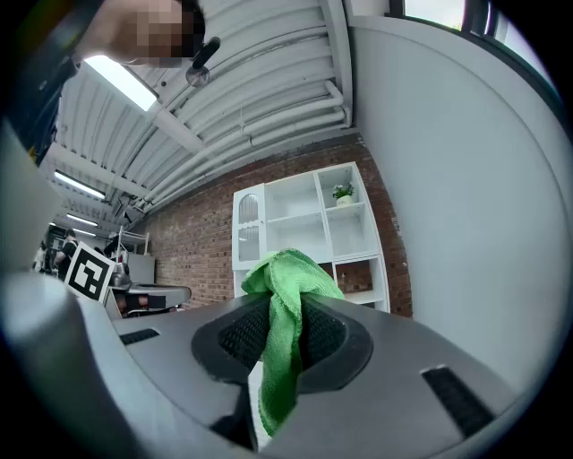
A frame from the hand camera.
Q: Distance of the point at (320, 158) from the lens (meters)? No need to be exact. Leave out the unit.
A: 1.3
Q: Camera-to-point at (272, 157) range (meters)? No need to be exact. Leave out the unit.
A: 1.5
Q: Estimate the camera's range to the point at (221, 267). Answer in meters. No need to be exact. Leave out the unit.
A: 1.3
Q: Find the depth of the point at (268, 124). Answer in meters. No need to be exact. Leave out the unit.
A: 1.1
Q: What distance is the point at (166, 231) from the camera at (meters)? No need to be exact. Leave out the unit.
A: 1.9
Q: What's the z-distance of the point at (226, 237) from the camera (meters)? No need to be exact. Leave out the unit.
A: 1.4
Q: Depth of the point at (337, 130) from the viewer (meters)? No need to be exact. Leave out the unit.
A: 1.3
